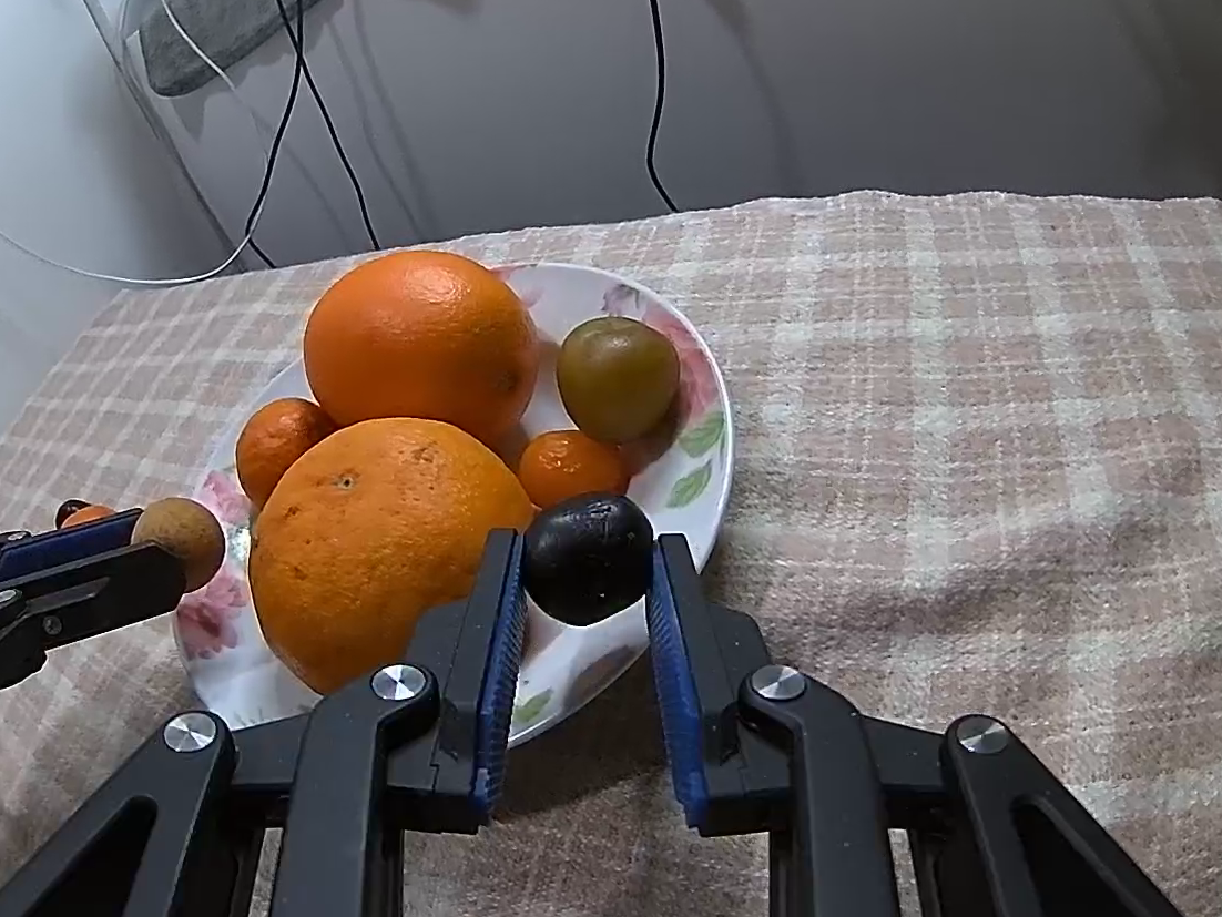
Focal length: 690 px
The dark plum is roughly 22 mm across.
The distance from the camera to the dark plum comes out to 113 mm.
